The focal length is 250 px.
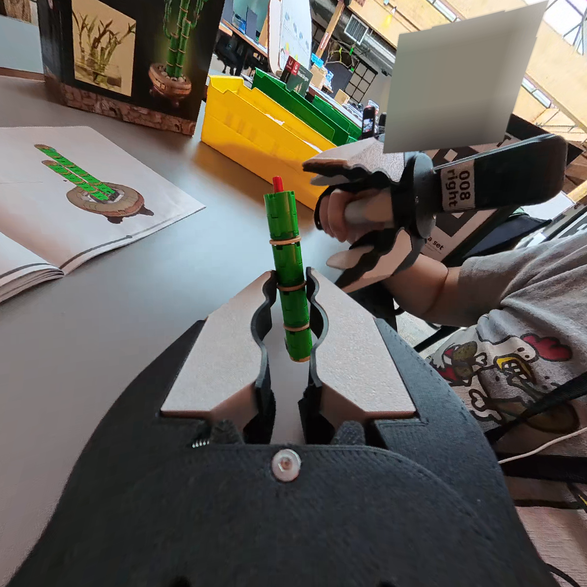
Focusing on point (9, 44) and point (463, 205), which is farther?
point (9, 44)

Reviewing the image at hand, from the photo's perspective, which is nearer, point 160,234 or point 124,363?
point 124,363

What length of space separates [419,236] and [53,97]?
0.482 metres

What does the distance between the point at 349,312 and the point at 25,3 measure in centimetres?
364.6

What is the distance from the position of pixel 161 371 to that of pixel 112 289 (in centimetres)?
16.2

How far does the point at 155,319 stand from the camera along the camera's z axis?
19.9cm

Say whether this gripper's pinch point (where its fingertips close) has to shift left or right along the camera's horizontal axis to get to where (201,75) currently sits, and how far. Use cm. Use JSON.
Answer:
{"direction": "left", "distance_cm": 14.9}

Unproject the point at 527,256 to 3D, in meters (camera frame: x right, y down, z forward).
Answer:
(0.307, -0.048, 0.323)

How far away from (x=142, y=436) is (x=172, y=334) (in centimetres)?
15.2

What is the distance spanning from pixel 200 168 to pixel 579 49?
774.5 cm

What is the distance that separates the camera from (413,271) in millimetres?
396

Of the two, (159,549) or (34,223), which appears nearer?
(159,549)

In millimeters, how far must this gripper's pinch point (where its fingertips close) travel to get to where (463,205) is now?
178

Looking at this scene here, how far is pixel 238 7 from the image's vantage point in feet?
16.399

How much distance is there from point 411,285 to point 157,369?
0.406 metres

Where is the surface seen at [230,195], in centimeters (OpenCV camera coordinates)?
(-10.2, -15.7, 39.6)

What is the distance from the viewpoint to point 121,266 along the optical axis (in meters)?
0.213

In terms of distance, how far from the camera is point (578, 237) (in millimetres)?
285

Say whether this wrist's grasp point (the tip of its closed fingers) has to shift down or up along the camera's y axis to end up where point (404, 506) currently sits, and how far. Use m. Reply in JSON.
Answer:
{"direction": "down", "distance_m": 0.053}

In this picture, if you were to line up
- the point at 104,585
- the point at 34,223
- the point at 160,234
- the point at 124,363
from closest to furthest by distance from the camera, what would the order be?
the point at 104,585
the point at 124,363
the point at 34,223
the point at 160,234

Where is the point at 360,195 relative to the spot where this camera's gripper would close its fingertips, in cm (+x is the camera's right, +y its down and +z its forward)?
(6.4, -7.9, 8.1)

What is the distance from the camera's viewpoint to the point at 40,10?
287mm

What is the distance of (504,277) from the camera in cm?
33.5

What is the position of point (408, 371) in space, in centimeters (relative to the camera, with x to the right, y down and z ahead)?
(3.5, 2.3, 7.4)

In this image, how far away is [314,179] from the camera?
7.94 inches

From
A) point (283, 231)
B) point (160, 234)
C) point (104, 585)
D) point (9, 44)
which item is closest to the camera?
point (104, 585)

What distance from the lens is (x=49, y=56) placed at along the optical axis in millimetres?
304
